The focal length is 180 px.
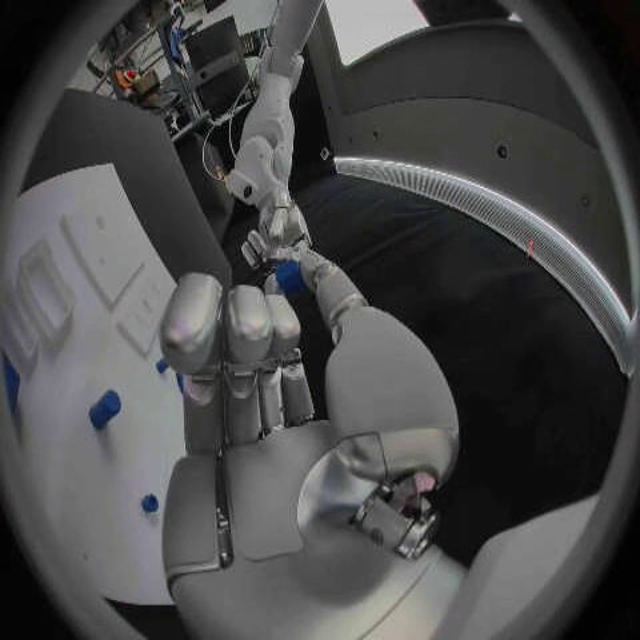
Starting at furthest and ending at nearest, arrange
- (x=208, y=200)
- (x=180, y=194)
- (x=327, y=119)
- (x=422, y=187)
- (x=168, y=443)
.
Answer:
(x=327, y=119), (x=422, y=187), (x=208, y=200), (x=180, y=194), (x=168, y=443)

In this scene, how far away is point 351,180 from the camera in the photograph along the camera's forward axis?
207.8 cm

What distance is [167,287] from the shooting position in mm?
254

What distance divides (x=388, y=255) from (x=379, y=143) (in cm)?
123.3

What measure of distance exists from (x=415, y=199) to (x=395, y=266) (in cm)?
83.9

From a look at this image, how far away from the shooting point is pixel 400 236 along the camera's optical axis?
1.18m

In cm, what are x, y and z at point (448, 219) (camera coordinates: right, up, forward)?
(105.3, 63.1, 110.9)

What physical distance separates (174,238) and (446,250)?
1375mm

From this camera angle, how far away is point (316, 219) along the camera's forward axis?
1.72 metres

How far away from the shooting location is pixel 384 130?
1346 millimetres

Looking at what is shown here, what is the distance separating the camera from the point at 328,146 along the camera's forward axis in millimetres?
2228

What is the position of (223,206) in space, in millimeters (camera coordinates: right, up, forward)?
(-672, 667, 1130)

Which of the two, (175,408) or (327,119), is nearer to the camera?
(175,408)

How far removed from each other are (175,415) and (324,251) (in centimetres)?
130.2

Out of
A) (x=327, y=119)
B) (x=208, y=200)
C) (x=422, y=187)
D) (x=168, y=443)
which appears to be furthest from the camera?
(x=327, y=119)

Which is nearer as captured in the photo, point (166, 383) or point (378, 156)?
point (166, 383)

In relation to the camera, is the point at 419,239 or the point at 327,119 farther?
the point at 327,119

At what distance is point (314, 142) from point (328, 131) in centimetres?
25.3

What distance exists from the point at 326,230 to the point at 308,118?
1.68 meters

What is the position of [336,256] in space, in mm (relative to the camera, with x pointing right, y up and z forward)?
(158, 364, 1274)

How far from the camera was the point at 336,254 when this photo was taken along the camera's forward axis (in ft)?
4.25

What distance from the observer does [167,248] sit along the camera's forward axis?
29.0 cm

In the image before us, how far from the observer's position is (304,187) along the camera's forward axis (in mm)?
2498
